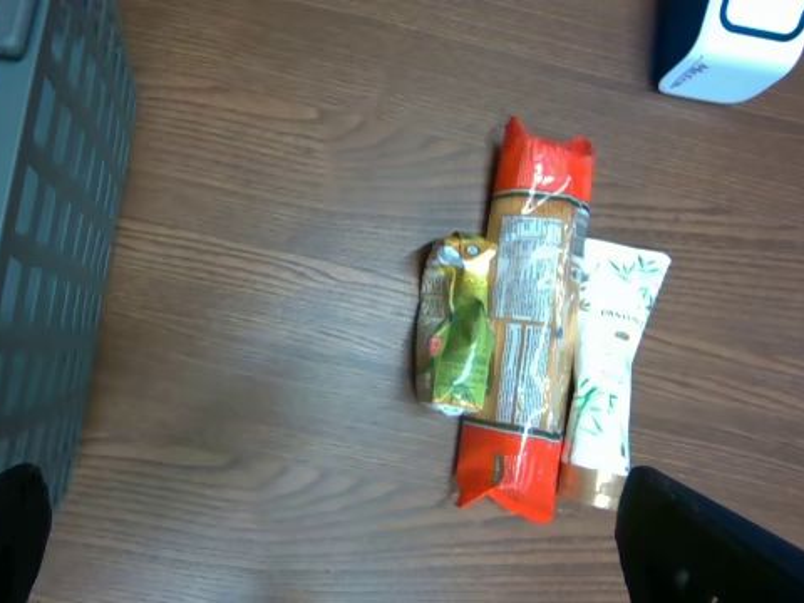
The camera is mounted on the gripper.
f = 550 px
**How far left or right should I steer the arm to line up with the packet at 454,337 (millimeters)?**
Right 91 millimetres

**fingertips to the packet at 454,337, forward component along the tool axis only (millimeters)?**
267 millimetres

